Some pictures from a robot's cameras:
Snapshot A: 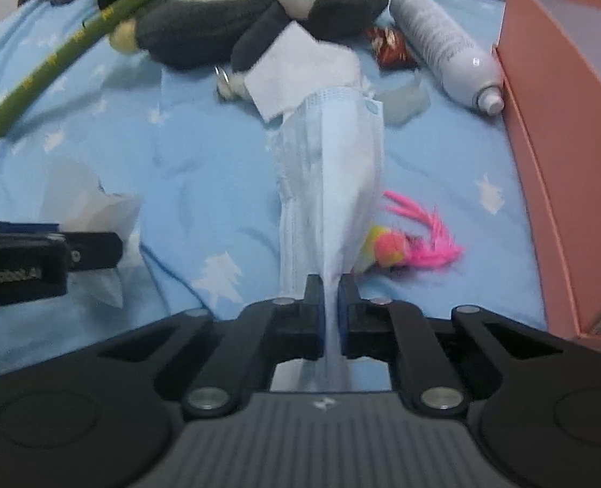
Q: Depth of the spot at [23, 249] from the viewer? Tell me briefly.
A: It's roughly 113 millimeters from the lens.
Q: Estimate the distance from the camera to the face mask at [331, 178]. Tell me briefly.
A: I'd estimate 165 millimeters.
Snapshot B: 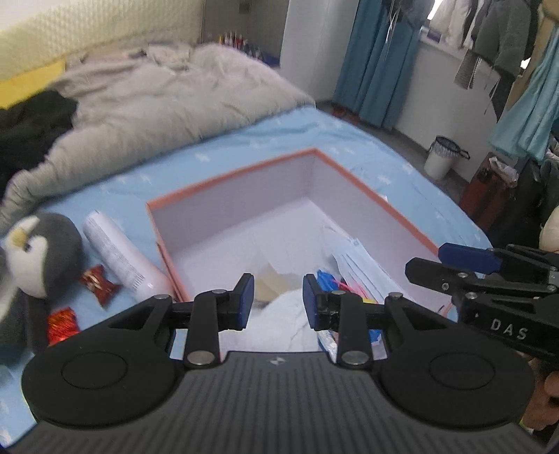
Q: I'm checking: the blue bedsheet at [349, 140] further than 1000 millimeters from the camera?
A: no
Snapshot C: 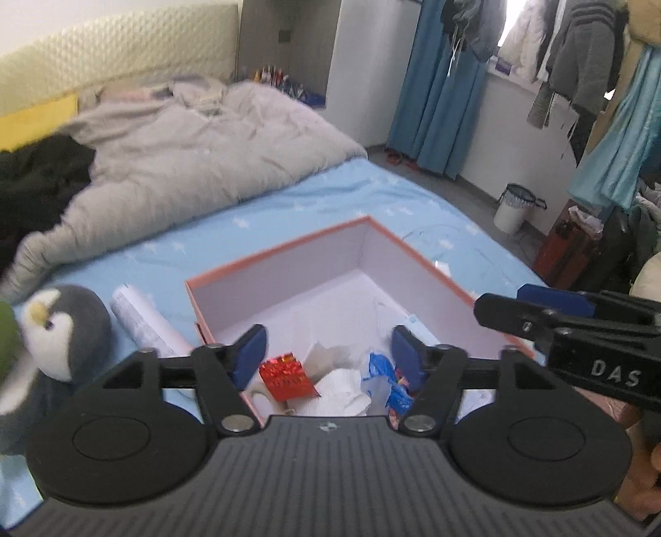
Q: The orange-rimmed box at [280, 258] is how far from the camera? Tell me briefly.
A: I'd say 434 millimeters.
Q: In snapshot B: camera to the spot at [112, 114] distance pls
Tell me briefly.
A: About 499 millimeters from the camera.
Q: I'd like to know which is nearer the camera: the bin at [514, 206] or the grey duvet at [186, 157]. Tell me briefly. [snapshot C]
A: Looks like the grey duvet.
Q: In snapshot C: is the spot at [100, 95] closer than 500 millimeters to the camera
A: no
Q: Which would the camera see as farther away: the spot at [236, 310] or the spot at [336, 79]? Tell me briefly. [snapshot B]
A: The spot at [336, 79] is farther.
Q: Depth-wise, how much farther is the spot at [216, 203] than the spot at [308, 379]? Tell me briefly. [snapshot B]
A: 342 millimeters farther.
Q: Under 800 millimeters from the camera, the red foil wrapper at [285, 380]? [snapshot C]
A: yes
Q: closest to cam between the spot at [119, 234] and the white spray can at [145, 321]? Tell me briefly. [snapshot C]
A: The white spray can at [145, 321] is in front.
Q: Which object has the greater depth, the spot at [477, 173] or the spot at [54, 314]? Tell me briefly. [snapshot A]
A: Farther: the spot at [477, 173]
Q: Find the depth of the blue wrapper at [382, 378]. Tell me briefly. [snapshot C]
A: Close to 360 millimeters.
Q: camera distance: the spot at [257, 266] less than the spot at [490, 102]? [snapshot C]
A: yes
